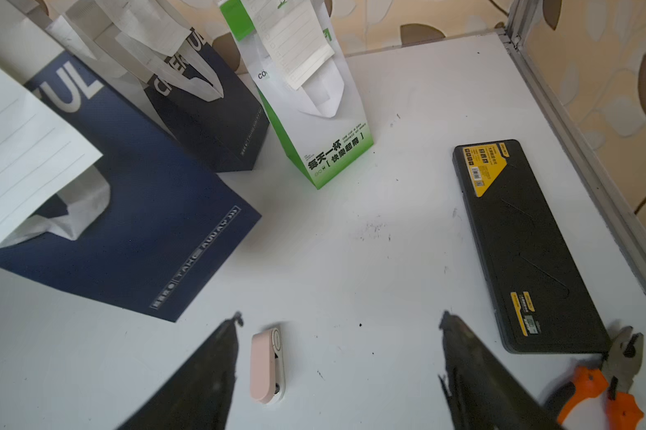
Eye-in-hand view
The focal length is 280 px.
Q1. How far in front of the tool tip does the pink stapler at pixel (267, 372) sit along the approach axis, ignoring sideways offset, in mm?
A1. 114

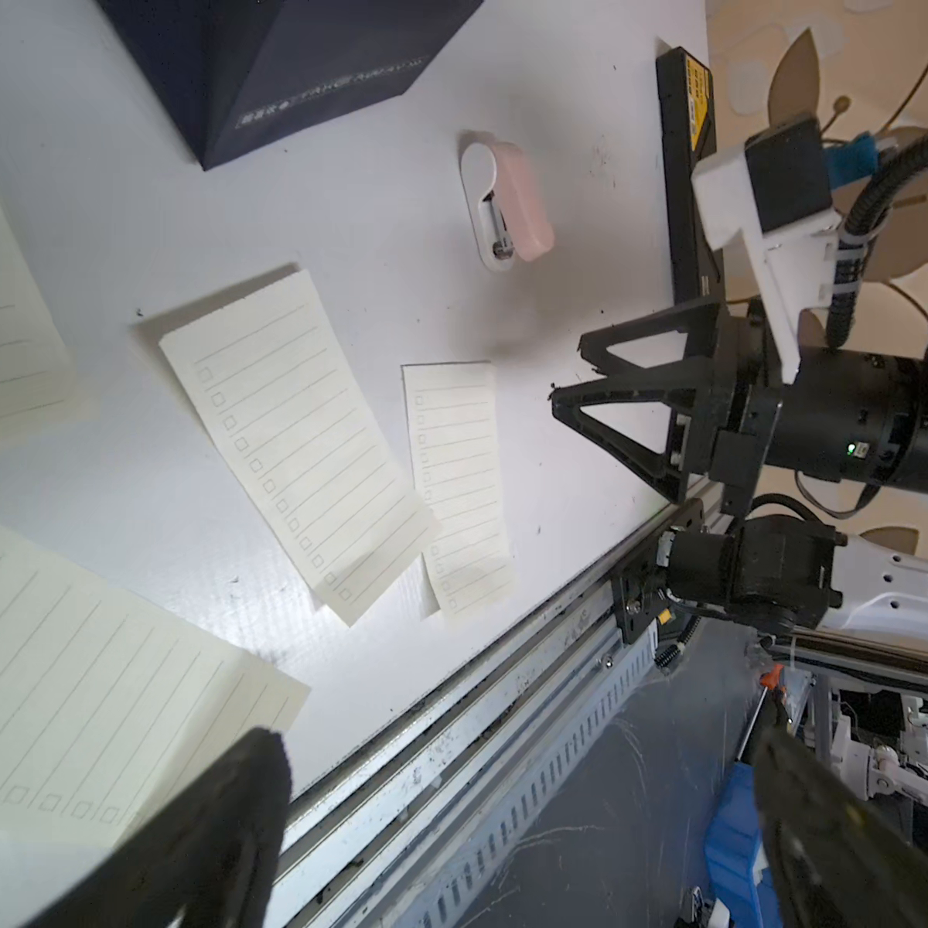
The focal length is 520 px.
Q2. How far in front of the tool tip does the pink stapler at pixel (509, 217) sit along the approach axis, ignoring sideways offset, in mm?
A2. 264

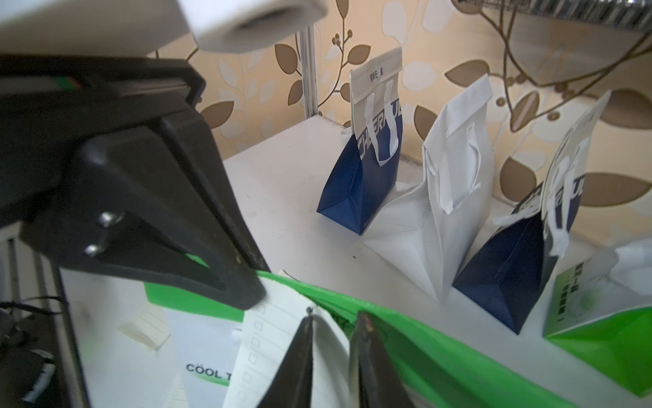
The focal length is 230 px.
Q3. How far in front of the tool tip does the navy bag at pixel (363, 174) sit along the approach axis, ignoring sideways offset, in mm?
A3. 291

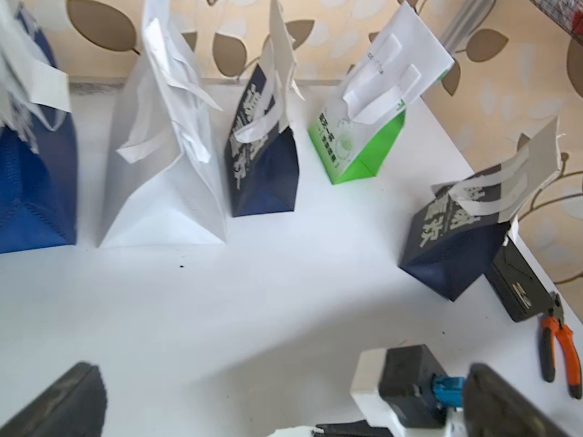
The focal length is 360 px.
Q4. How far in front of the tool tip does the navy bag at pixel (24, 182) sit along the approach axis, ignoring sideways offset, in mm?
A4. 250

